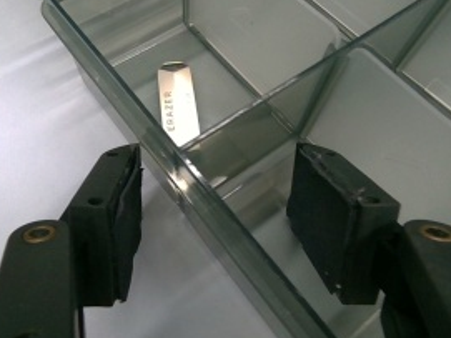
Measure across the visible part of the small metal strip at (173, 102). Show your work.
True size ≈ 1.2 cm
Opposite edges: (160, 105), (194, 100)
Apparent size = √((194 − 160)² + (105 − 100)²) = 34 px
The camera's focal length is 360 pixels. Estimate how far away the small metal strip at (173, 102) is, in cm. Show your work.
Depth = focal length × true size / apparent size = 360 × 1.2 / 34 = 12.7 cm
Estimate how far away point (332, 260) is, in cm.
7.2
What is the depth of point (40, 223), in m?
0.06
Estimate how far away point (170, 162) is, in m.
0.08
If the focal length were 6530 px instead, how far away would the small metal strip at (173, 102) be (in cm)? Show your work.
Depth = focal length × true size / apparent size = 6530 × 1.2 / 34 = 230.5 cm
